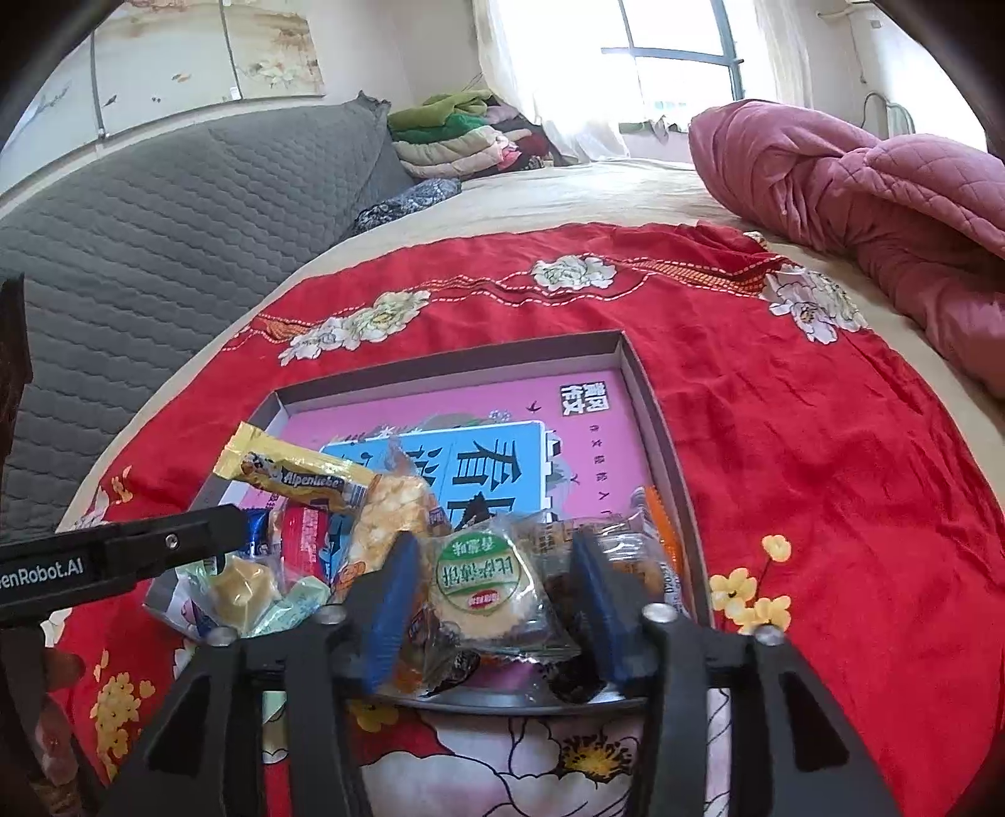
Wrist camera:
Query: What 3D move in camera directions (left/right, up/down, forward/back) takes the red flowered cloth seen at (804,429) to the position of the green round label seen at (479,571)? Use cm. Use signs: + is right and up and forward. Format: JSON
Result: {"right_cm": -19.5, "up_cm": -4.6, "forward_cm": -7.1}
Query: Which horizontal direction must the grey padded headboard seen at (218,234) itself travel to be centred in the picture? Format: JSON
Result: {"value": "right"}
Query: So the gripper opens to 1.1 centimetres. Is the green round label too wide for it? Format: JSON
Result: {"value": true}
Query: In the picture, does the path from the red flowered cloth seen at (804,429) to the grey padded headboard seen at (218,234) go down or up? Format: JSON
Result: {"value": "up"}
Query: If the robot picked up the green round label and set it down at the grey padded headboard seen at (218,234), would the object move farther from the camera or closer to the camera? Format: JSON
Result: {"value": "farther"}
